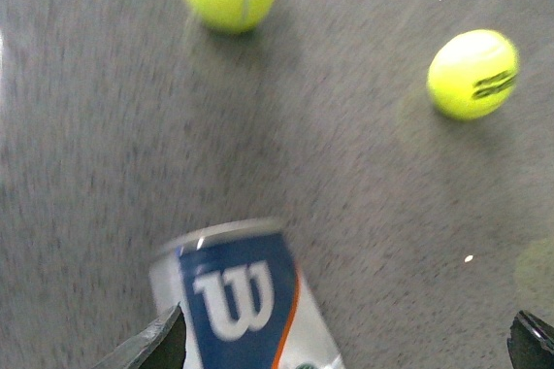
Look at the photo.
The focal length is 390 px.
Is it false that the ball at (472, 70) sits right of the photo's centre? no
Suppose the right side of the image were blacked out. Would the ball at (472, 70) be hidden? yes
